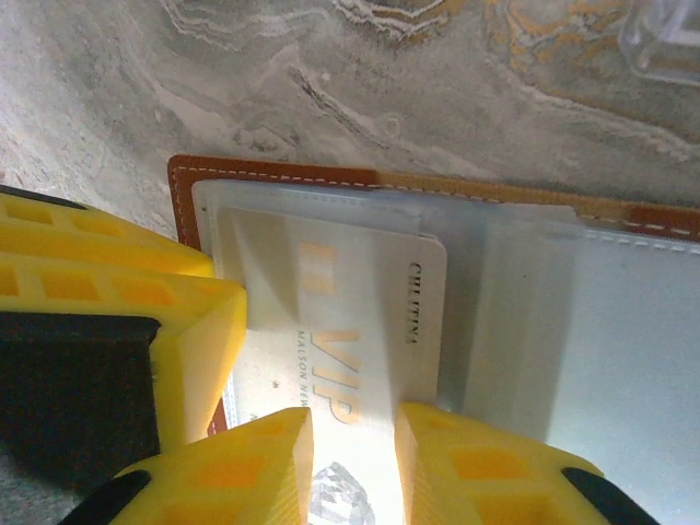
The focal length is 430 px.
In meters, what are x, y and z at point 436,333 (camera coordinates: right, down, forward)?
(0.016, 0.013, 0.082)

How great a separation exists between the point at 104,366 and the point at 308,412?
4.1cm

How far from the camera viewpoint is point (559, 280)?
0.232 feet

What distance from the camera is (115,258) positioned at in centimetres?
9.1

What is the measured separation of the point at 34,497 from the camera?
61mm

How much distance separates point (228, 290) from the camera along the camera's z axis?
94 mm

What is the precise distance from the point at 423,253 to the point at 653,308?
0.037 metres

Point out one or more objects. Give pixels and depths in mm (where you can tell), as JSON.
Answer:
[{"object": "clear transparent tray", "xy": [662, 45]}, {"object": "pale silvery-white credit card", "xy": [361, 317], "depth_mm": 89}]

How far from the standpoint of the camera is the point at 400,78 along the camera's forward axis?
0.078 metres

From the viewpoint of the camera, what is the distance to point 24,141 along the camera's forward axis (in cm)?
15.0

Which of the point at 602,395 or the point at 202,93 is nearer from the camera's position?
the point at 602,395

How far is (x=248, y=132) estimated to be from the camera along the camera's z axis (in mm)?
100

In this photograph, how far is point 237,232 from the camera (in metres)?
0.100

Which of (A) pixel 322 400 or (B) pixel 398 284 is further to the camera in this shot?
(A) pixel 322 400

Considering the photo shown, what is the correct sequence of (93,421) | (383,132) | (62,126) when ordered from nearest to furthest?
1. (93,421)
2. (383,132)
3. (62,126)

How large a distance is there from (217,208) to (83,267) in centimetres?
3.4

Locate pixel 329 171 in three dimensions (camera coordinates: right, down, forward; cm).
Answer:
(-0.5, -2.0, 9.2)

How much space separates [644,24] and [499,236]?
36mm
